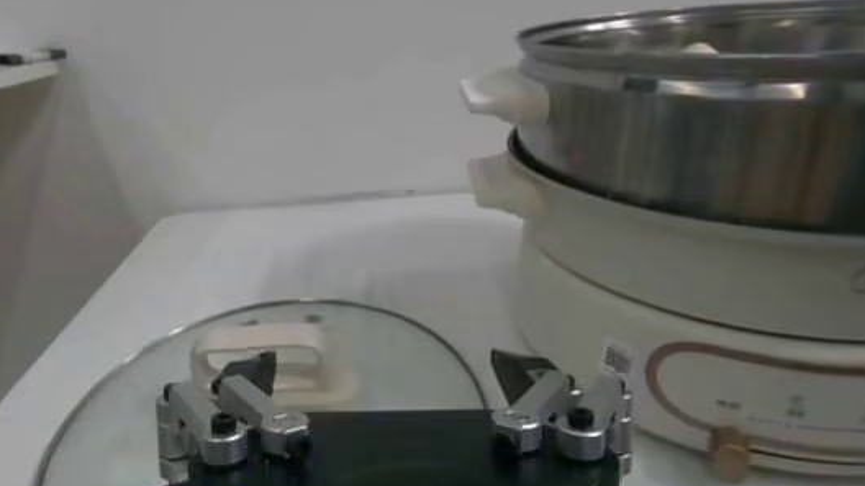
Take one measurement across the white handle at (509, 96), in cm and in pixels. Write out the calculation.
Physical size: about 5.0 cm
Edge pixels: (462, 96), (547, 96)
Size in the image = 547 - 462 = 85 px
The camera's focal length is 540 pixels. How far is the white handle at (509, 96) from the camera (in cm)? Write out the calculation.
Depth = focal length * physical size / size in the image = 540 * 5.0 / 85 = 31.8 cm
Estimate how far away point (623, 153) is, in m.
0.26
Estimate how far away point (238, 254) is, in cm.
59.4
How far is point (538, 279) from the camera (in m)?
0.36
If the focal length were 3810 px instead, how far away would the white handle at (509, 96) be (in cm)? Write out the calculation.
Depth = focal length * physical size / size in the image = 3810 * 5.0 / 85 = 224.1 cm
